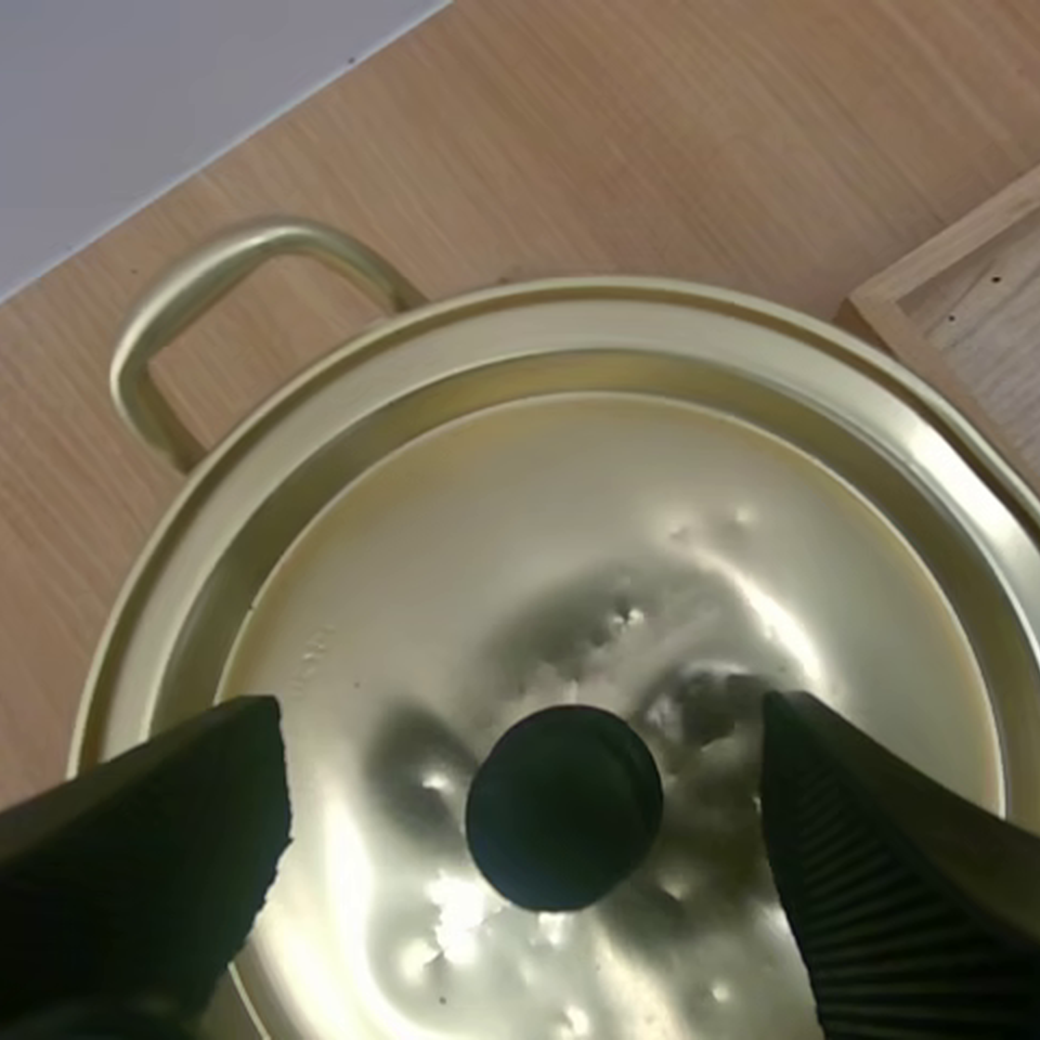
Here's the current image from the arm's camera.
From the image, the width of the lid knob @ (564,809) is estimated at 3.0 cm.
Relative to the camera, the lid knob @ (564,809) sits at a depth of 10.9 cm.
